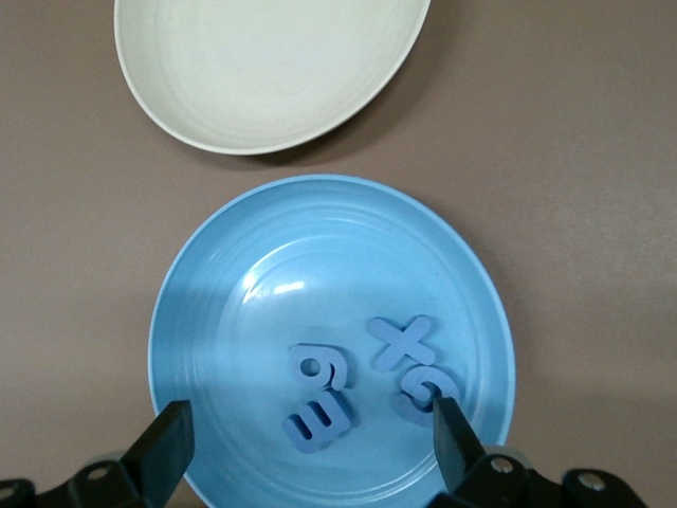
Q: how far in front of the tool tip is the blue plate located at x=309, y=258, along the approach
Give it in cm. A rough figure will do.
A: About 8cm, forward only.
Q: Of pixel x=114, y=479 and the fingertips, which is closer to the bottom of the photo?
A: Pixel x=114, y=479 is closer to the bottom edge than the fingertips.
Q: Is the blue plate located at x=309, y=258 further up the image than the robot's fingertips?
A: Yes.
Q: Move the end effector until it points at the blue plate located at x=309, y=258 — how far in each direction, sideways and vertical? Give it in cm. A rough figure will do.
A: Adjust 1cm left and 5cm up.
